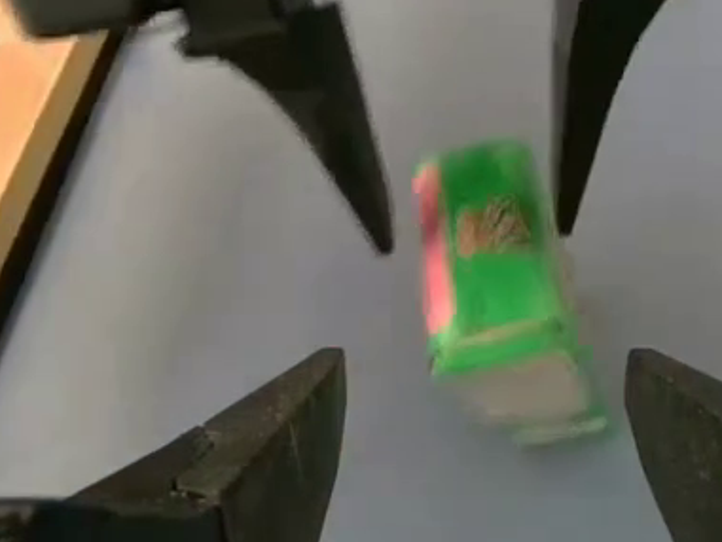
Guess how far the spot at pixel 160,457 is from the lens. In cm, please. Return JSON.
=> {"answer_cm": 7.0}
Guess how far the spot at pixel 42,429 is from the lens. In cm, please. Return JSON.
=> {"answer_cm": 40.9}
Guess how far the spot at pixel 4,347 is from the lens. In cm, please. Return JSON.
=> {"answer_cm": 46.1}
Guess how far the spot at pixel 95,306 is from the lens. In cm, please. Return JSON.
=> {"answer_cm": 43.9}
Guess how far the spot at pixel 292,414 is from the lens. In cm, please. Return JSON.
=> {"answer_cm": 7.9}
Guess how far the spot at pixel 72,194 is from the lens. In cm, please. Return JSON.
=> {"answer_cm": 51.0}
